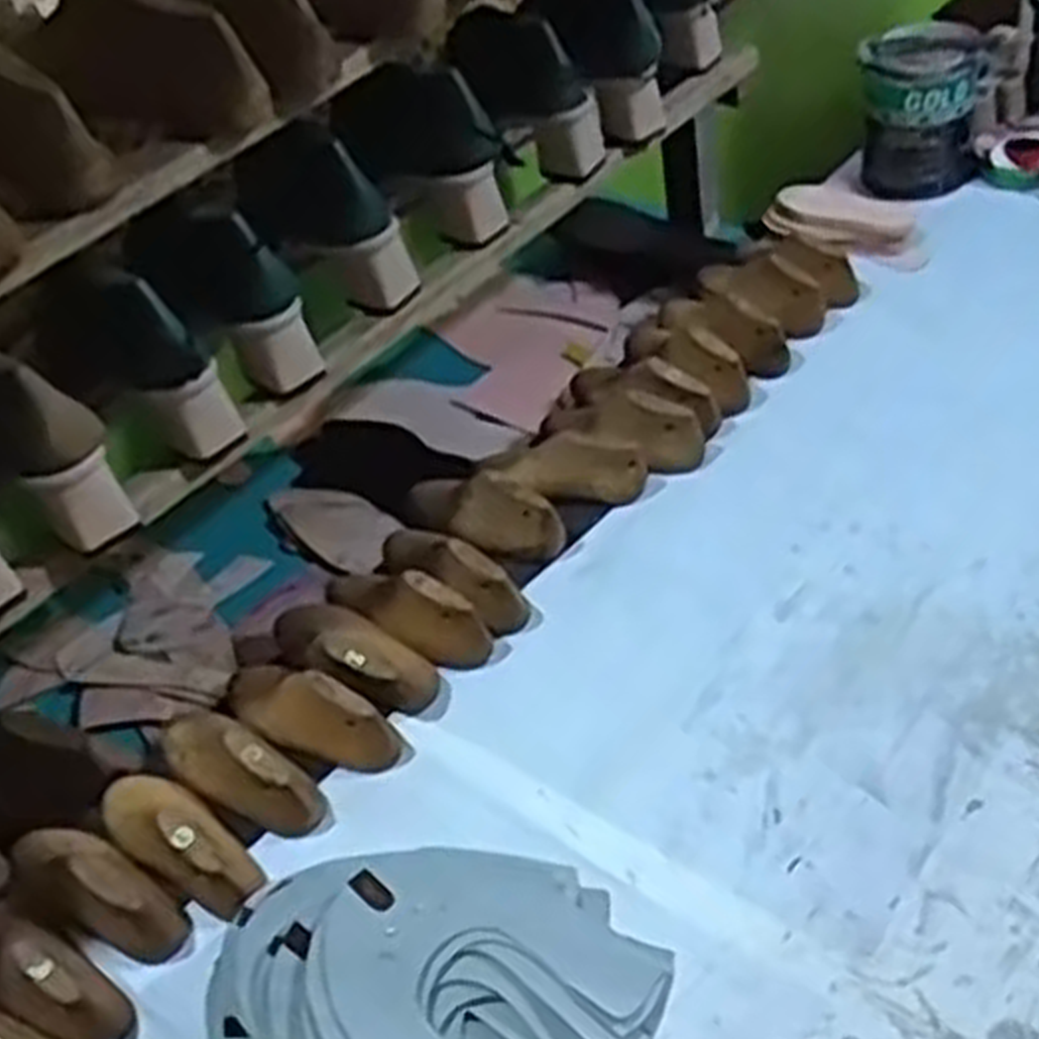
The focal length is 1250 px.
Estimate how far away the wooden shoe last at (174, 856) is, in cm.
77.4
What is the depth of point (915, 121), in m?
1.166
